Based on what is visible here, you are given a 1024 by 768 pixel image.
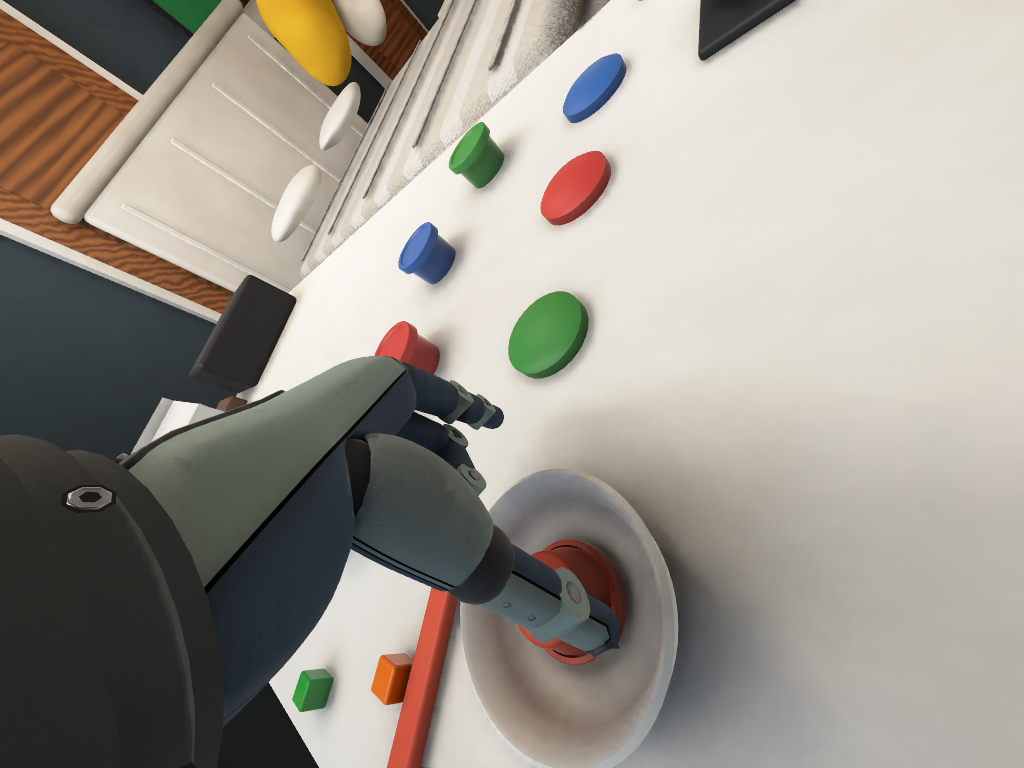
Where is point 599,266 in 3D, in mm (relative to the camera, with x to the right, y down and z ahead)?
(57, -76, 242)

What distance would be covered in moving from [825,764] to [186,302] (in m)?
2.64

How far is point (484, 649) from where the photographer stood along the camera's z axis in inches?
6.15

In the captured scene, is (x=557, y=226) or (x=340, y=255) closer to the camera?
(x=557, y=226)

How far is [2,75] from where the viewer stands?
5.241 feet

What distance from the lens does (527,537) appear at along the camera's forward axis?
18.0 centimetres

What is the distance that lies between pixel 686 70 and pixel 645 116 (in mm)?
36

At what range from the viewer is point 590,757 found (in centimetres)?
11.0

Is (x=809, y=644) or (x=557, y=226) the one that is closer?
(x=809, y=644)

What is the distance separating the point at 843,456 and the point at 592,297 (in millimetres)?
148

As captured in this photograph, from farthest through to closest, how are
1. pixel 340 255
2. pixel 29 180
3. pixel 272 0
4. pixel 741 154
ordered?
pixel 272 0 → pixel 29 180 → pixel 340 255 → pixel 741 154

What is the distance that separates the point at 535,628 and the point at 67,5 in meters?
3.40

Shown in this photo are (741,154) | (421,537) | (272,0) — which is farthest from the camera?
(272,0)

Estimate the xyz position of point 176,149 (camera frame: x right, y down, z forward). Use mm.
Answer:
(-1723, -1204, 1917)

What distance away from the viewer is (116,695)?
3.3 centimetres

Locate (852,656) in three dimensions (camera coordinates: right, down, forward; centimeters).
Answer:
(9.7, 7.7, 10.6)

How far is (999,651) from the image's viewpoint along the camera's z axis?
9.1 centimetres

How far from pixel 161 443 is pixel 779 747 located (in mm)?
173

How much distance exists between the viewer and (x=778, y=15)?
0.725 ft

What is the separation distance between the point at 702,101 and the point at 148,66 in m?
3.17

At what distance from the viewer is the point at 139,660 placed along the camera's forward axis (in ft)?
0.12

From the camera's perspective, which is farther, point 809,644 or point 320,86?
point 320,86

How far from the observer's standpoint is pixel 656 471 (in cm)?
16.5
